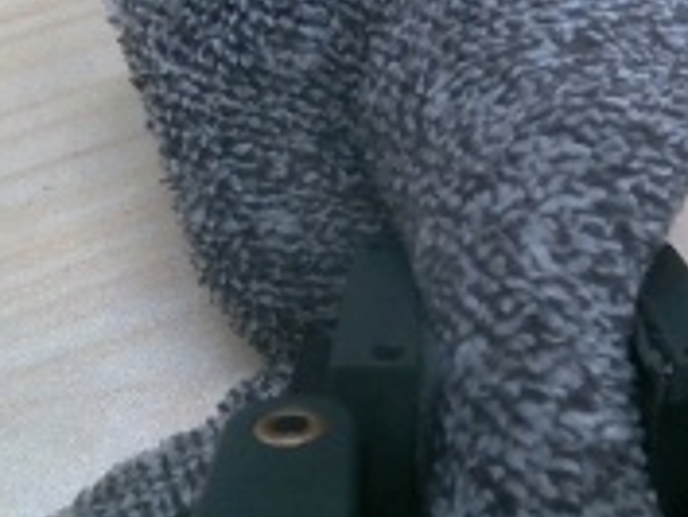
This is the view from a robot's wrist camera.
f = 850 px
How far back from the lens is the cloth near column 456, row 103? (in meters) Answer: The estimated depth of the cloth near column 456, row 103 from the camera is 0.083 m.
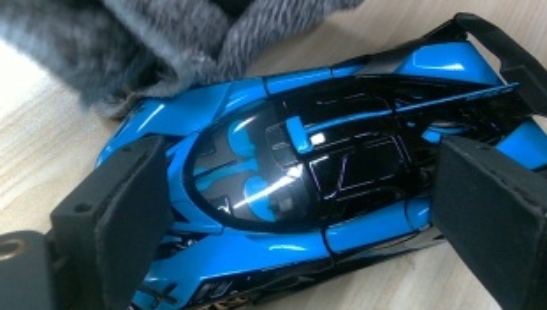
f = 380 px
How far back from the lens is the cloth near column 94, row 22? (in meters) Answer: The estimated depth of the cloth near column 94, row 22 from the camera is 0.100 m.
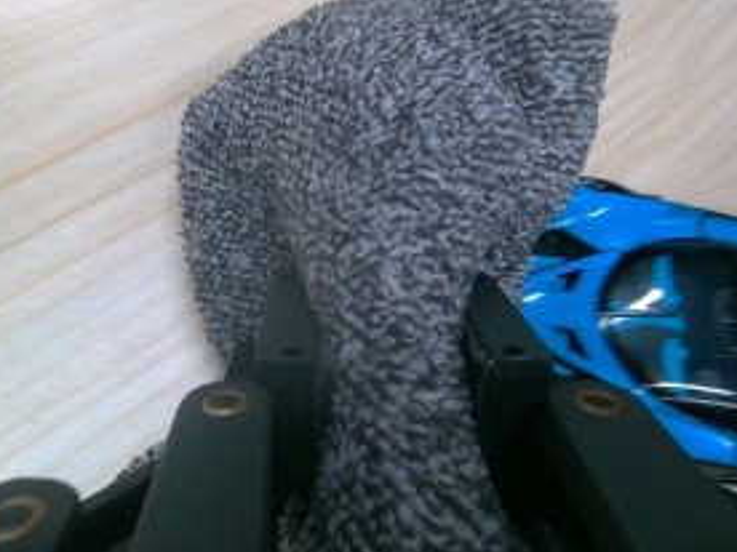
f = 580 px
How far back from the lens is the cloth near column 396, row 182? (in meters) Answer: The estimated depth of the cloth near column 396, row 182 from the camera is 0.090 m.
